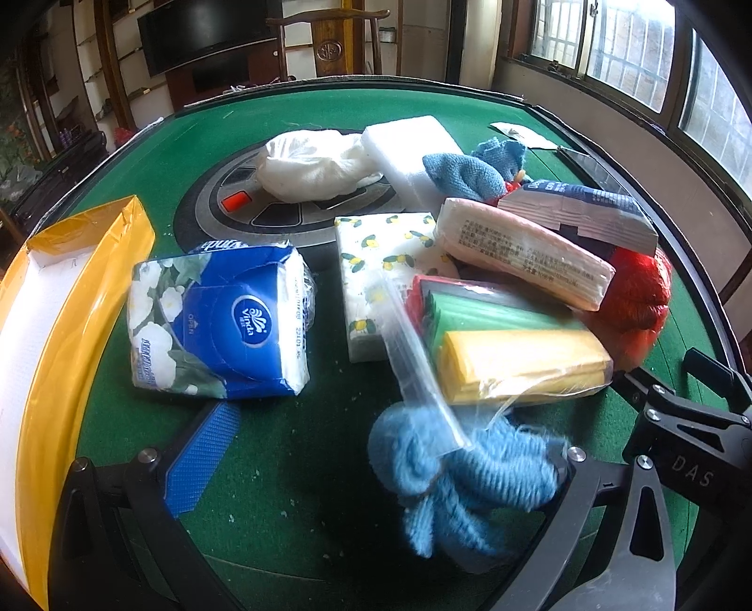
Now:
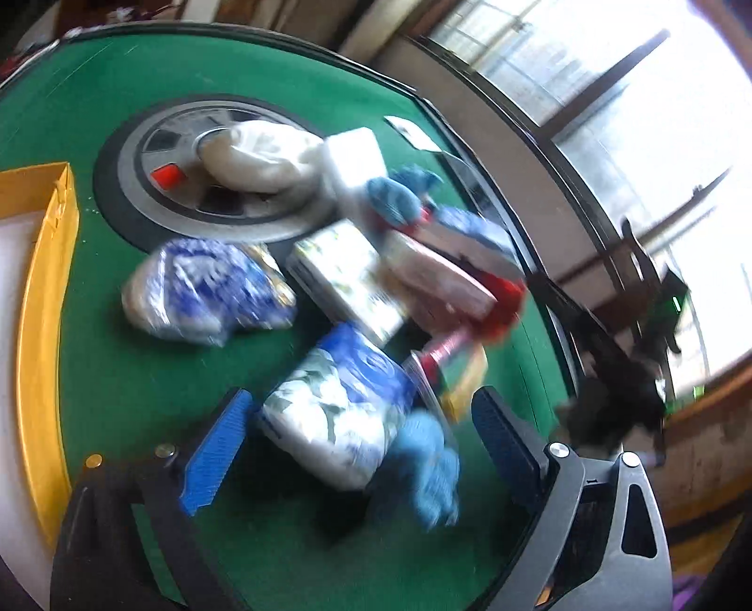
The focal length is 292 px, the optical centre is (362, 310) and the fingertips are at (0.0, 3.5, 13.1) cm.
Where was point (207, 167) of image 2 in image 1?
[261, 185]
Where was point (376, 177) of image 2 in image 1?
[433, 153]
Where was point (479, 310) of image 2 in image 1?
[588, 287]
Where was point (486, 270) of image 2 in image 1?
[599, 239]
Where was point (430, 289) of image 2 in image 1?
[497, 259]
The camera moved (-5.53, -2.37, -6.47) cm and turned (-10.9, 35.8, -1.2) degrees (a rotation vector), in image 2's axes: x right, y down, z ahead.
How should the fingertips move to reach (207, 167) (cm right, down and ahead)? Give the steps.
Same point in image 1: (261, 185)
Lens distortion: noticeable, but triangulation still works here
Corrected for the turn = (261, 185) rotated by (10.9, -35.8, 1.2) degrees = (-103, -22)
Disparity in x = -103 - 207 = -310 px
Pixels from centre = -103 - 362 = -465 px
Depth = (focal length × move right - pixels from centre × move ahead) / disparity = (292 × (-5.53) - (-465) × (-6.47)) / (-310) = (-1614.76 - 3008.55) / (-310) = -4623.31 / (-310) = 14.9 cm
Right of the camera ≈ -9.7 cm
Down from the camera ≈ -9.0 cm
Offset = (right, down, depth) - fingertips = (-9.7, -9.0, 14.9) - (0.0, 3.5, 13.1) = (-9.7, -12.5, 1.8) cm
Between the fingers? no
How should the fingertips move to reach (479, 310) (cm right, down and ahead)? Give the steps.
Same point in image 1: (588, 287)
Lens distortion: too large to triangulate
Estimated depth ≈ 18.6 cm
Right of the camera ≈ 8.0 cm
Down from the camera ≈ 0.0 cm
Offset = (right, down, depth) - fingertips = (8.0, 0.0, 18.6) - (0.0, 3.5, 13.1) = (8.0, -3.5, 5.5) cm
Between the fingers? no
